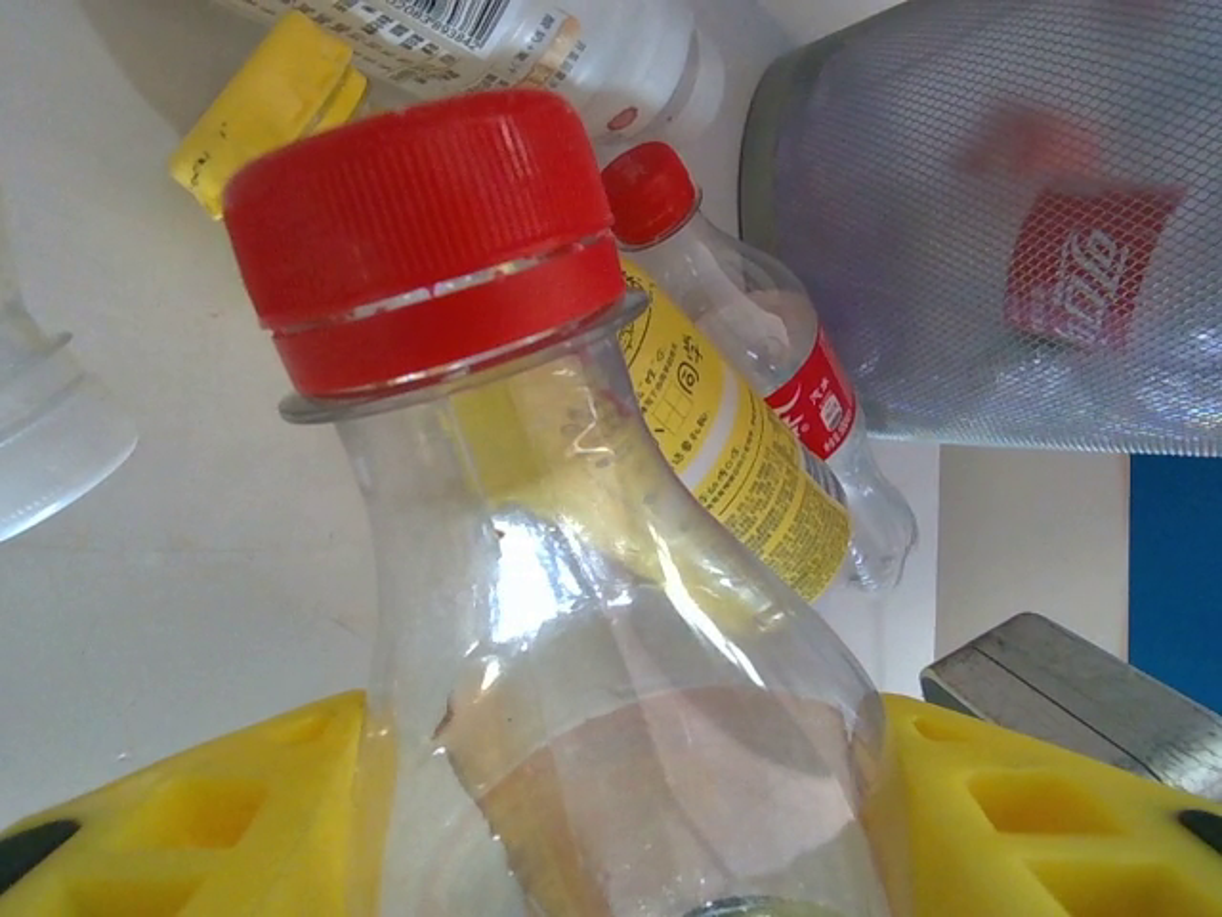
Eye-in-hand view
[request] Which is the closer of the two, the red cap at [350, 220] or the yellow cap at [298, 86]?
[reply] the red cap
